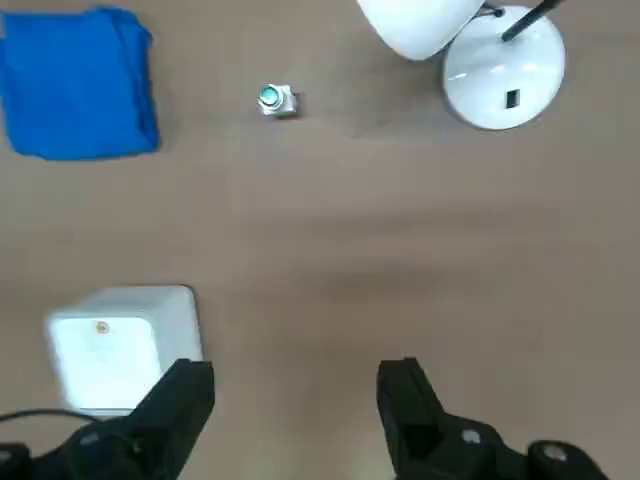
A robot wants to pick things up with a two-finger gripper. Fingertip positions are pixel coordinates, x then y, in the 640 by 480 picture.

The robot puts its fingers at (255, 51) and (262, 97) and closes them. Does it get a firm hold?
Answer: No

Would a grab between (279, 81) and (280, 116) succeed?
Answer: Yes

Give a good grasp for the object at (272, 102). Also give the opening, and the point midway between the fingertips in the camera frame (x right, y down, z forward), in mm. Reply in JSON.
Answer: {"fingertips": [[269, 79], [283, 118]], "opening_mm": 48, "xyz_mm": [-56, -174, 463]}

